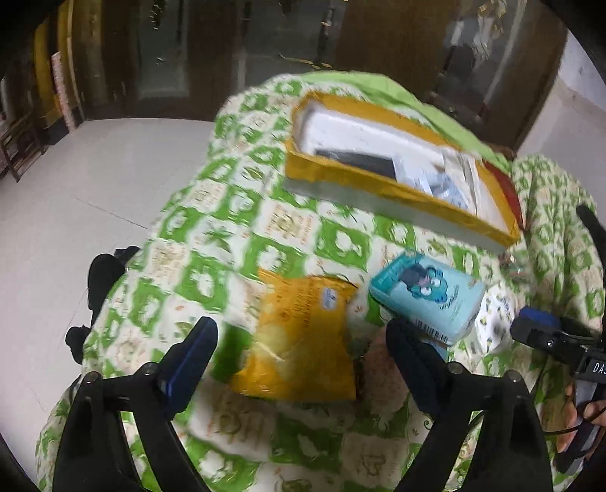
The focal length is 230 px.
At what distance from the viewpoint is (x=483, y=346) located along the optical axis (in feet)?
0.46

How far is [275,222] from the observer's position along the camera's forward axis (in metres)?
0.18

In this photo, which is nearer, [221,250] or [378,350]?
[378,350]

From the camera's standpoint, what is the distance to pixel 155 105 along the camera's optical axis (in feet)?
3.57

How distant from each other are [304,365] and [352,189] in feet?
0.48

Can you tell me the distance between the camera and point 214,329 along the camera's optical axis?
101mm

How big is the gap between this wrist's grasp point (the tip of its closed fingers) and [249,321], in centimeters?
3.5

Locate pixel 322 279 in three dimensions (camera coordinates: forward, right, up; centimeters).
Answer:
(13.4, 1.1, -1.4)

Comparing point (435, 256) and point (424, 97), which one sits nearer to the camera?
point (435, 256)

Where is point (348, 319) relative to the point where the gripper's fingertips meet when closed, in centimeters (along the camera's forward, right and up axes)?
(2.2, 3.1, -0.9)

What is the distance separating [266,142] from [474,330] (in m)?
0.29

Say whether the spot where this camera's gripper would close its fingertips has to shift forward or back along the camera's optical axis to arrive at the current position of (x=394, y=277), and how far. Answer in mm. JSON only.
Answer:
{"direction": "forward", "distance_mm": 24}

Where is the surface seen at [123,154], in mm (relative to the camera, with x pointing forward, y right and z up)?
(916, -992, 554)

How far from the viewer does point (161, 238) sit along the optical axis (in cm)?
17.6

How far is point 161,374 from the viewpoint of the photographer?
6.1cm

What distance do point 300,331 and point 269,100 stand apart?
35.0 centimetres

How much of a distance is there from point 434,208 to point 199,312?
0.21 metres

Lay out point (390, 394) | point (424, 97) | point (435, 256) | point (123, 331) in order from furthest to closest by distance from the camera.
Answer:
point (424, 97) → point (435, 256) → point (123, 331) → point (390, 394)

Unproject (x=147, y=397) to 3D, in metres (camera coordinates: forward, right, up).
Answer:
(0.049, -0.047, -0.044)

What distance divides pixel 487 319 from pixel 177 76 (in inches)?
63.89

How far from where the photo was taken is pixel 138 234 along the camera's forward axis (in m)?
0.67

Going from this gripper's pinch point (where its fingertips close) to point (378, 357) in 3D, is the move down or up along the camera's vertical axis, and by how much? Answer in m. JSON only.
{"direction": "down", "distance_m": 0.024}

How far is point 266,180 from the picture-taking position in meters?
0.21

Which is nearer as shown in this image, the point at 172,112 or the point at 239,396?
the point at 239,396

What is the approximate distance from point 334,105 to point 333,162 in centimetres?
19.0

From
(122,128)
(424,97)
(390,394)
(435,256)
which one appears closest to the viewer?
(390,394)

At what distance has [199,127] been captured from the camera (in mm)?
1099
